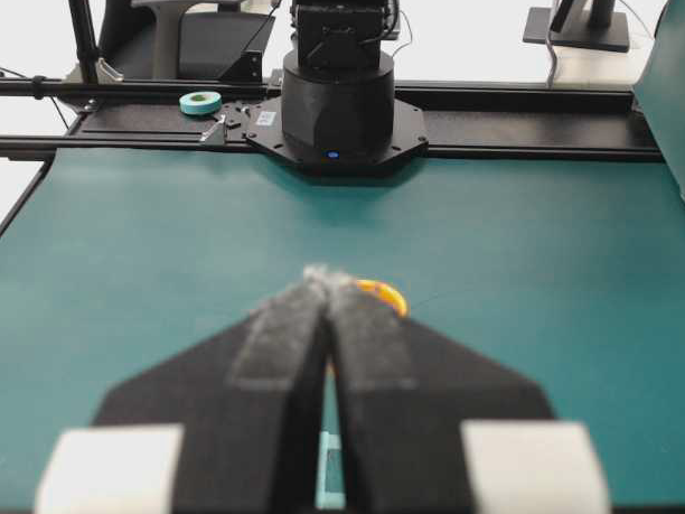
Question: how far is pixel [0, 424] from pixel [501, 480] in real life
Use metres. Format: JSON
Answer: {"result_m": 0.514}

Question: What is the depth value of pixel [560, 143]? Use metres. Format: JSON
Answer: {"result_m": 0.866}

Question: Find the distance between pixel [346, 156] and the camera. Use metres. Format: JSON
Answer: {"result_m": 0.805}

